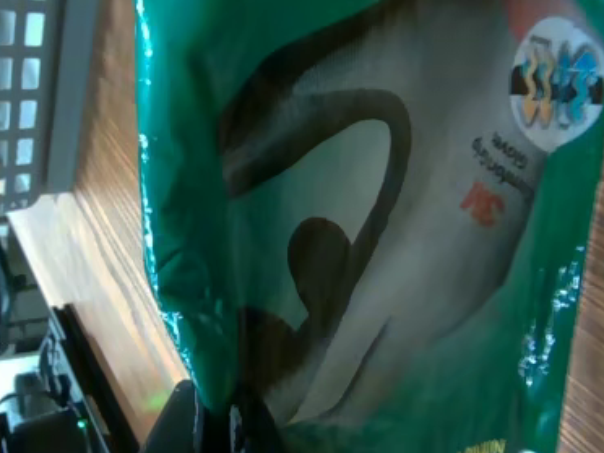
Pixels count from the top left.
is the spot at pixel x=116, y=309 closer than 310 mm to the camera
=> No
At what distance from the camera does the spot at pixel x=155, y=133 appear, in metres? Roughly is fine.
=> Around 0.08 m
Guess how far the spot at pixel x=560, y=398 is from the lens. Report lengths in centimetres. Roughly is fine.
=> Around 17 cm
